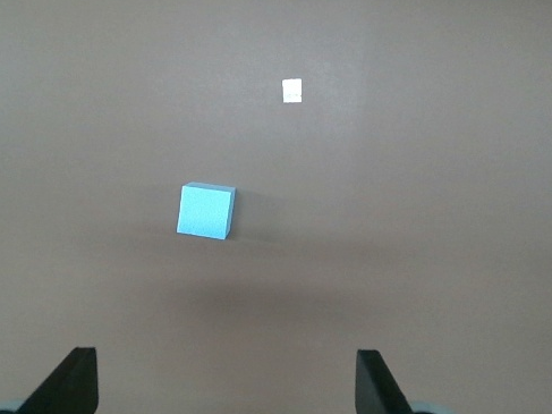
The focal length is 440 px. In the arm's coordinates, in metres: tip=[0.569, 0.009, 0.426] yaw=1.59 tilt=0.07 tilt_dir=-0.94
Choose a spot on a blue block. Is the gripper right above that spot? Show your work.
Blue block: pixel (205, 204)
Going straight down, the gripper lands at: (266, 197)
Error right in the picture ≈ -0.073 m
Error up in the picture ≈ 0.000 m
Picture right, in the arm's axes = (cos(yaw), sin(yaw)) = (cos(1.59), sin(1.59)) = (-0.019, 1.000)
Picture up, in the arm's axes = (-sin(yaw), cos(yaw)) = (-1.000, -0.019)
Move = error right × picture right + error up × picture up = -0.073 × (-0.019, 1.000) + 0.000 × (-1.000, -0.019) = (0.001, -0.073) m
Target = tip + move = (0.569, 0.009) + (0.001, -0.073) = (0.570, -0.064) m
Distance to move = √(0.001² + (-0.073)²) = 0.073 m
Lined up (within 0.02 m)? 0.073 ≥ 0.02, so no
